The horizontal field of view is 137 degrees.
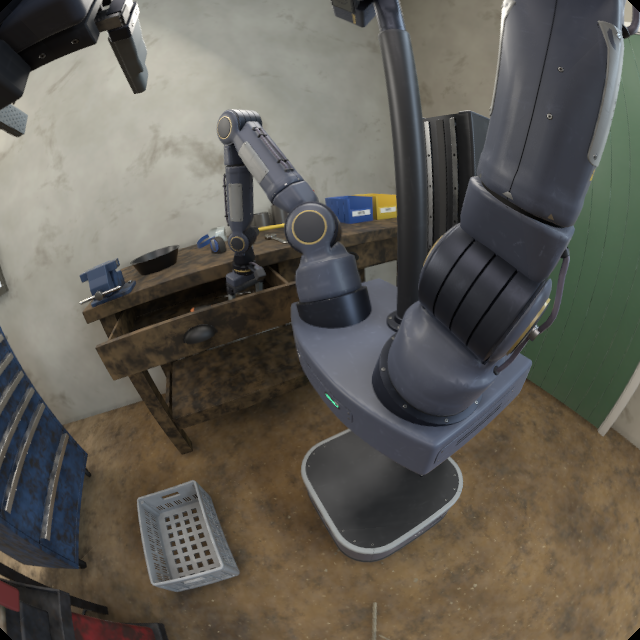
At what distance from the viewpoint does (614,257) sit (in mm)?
648

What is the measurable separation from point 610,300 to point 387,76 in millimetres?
1363

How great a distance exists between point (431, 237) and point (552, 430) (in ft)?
4.410

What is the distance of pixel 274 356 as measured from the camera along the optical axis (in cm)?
143.8

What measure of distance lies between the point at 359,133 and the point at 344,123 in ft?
0.410

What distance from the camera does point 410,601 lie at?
502mm

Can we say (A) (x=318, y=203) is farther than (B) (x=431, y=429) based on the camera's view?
Yes

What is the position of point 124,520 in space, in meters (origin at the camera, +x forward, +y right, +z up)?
(0.765, -0.923, -0.946)

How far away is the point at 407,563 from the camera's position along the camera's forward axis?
639 mm

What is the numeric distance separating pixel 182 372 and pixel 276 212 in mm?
1040

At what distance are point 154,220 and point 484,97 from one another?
6.640 feet

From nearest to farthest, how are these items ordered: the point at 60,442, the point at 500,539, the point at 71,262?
the point at 500,539, the point at 60,442, the point at 71,262

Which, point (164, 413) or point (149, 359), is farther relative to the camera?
point (164, 413)

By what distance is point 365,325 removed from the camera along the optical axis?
51.1 centimetres

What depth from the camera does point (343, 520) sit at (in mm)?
647

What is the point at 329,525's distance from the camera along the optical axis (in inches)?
25.15

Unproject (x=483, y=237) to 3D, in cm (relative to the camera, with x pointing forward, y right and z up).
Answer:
(18.4, 13.4, 6.8)

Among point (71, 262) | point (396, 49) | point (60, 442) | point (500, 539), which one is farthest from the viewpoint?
point (71, 262)

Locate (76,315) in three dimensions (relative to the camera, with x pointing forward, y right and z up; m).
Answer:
(1.112, -1.430, 0.026)

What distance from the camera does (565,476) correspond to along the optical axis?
71.2 cm

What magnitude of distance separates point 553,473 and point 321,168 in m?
2.068

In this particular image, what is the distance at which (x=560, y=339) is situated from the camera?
40.93 inches
